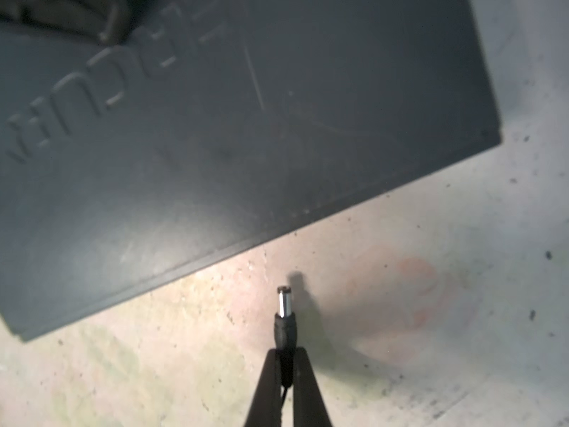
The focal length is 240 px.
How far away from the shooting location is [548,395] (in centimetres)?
9.0

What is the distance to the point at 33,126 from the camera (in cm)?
7.3

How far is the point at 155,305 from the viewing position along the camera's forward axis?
0.10 m

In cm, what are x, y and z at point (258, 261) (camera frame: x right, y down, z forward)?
(-1.0, 1.8, 9.4)

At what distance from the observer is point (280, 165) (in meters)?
0.07

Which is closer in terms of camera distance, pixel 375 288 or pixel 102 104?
pixel 102 104

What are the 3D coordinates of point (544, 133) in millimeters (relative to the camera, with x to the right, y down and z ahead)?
(80, -23, 75)

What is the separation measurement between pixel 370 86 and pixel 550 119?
61 mm

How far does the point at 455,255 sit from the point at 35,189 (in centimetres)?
14.2

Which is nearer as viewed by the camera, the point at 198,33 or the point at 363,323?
the point at 198,33

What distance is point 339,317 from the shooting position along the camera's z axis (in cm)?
9.5

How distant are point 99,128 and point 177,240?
3.7 centimetres

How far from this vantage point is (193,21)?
62 mm

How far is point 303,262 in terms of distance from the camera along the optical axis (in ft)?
0.30

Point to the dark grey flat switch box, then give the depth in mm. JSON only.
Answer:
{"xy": [195, 129], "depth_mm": 68}

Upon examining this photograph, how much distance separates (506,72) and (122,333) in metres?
0.17

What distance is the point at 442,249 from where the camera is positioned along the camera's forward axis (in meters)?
0.09
